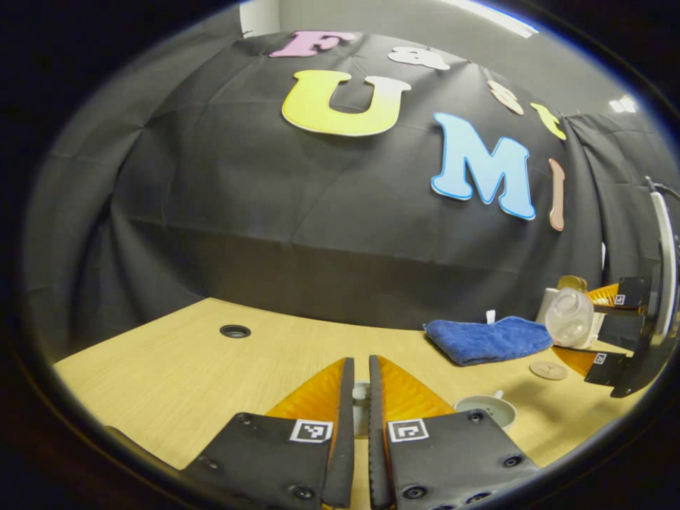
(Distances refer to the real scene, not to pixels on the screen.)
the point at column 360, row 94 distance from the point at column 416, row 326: 29.6 inches
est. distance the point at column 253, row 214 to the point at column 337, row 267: 9.3 inches
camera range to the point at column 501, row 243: 20.5 inches
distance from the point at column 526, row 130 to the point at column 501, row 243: 23.5 inches
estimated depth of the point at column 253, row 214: 19.2 inches
